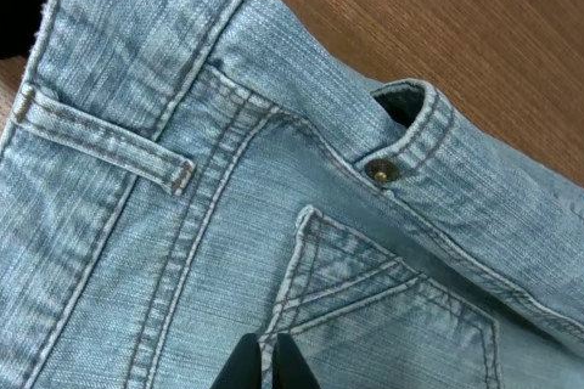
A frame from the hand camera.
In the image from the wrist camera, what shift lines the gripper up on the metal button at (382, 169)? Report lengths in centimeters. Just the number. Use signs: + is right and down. [3.9, -2.7]
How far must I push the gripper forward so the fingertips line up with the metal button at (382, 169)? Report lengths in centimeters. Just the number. 5.6
